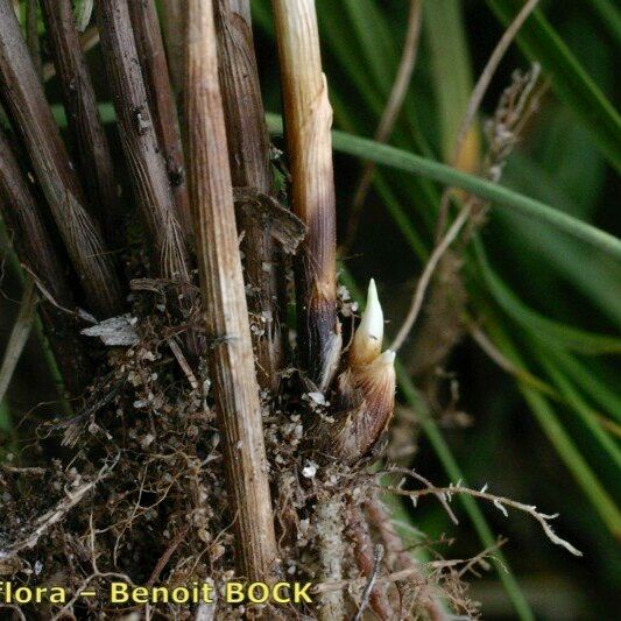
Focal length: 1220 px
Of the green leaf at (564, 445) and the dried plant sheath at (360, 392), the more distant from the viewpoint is the green leaf.
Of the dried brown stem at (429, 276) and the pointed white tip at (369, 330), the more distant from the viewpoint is the dried brown stem.
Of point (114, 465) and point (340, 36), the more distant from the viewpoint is point (340, 36).
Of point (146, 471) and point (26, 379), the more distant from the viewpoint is point (26, 379).
